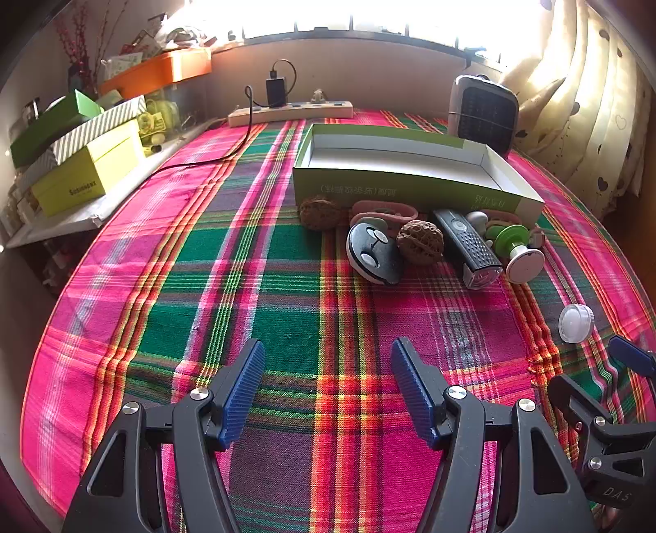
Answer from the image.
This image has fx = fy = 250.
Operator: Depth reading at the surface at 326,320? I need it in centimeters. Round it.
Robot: 14 centimeters.
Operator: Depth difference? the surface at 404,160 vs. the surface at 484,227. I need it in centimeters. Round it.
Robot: 11 centimeters.
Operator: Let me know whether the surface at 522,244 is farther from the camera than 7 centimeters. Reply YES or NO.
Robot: YES.
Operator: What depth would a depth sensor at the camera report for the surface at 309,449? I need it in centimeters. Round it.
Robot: 9 centimeters.
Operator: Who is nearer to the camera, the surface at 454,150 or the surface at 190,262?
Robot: The surface at 190,262.
